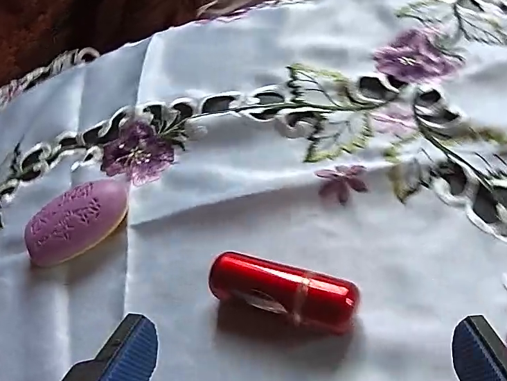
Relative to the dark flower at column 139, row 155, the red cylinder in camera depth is closer.
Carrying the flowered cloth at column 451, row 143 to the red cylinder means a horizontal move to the left in the frame.
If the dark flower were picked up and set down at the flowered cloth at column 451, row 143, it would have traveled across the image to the right.
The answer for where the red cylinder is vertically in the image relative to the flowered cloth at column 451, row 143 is down.
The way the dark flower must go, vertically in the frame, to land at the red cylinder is down.
